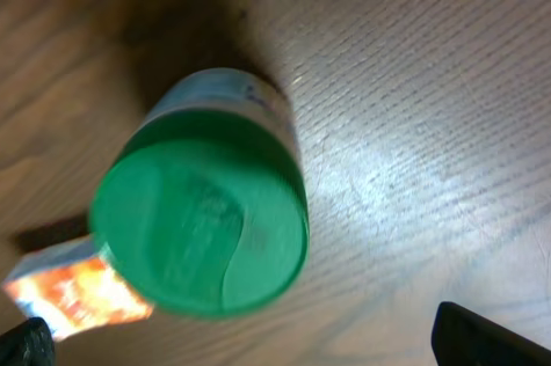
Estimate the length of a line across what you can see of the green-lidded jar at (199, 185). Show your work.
Physical size ≈ 6.3 cm
Endpoints: (133, 138), (303, 260)
Apparent size = √((303 − 133)² + (260 − 138)²) = 209 px
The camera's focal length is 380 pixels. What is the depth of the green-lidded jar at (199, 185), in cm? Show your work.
Distance from the camera = focal length × physical size ÷ apparent size = 380 × 6.3 ÷ 209 = 11.5 cm
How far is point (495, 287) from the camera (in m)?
0.22
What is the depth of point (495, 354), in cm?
7.3
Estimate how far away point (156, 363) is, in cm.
28.6
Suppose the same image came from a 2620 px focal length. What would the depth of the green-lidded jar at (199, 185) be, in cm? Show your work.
Distance from the camera = focal length × physical size ÷ apparent size = 2620 × 6.3 ÷ 209 = 79.0 cm
